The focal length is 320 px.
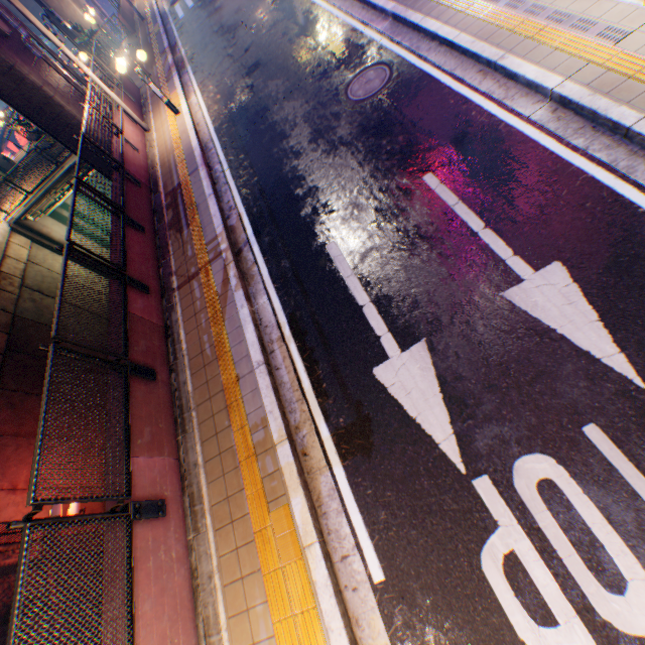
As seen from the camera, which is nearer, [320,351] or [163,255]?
[320,351]

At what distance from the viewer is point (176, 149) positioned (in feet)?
35.9

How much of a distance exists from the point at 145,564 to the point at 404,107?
29.9 ft

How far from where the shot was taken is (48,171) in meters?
17.2

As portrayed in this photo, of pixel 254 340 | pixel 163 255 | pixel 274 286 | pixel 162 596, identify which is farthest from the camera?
pixel 163 255

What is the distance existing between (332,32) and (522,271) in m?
9.63

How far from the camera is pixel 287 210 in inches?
287

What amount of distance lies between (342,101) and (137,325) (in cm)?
708

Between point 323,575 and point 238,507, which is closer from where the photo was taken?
point 323,575

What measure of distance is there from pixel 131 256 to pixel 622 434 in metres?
9.22

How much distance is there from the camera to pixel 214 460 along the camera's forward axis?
5.36 meters

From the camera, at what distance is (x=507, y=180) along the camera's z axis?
505 cm

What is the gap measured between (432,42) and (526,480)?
28.6 feet

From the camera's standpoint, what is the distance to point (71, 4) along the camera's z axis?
19234 millimetres

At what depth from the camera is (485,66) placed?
20.0 feet

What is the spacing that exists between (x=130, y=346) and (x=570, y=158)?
7937 mm

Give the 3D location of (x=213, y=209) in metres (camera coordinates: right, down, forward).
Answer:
(-2.85, -2.95, 8.40)

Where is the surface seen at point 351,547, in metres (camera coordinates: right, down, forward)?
(0.37, 2.86, 4.10)

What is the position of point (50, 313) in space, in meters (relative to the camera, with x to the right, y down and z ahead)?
(-14.32, -0.45, 17.00)

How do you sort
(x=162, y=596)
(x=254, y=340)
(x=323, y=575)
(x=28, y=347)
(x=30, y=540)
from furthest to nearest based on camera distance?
(x=28, y=347), (x=254, y=340), (x=162, y=596), (x=323, y=575), (x=30, y=540)

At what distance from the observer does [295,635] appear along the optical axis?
151 inches

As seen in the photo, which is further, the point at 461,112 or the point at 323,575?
the point at 461,112

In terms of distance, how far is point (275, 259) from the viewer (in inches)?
270
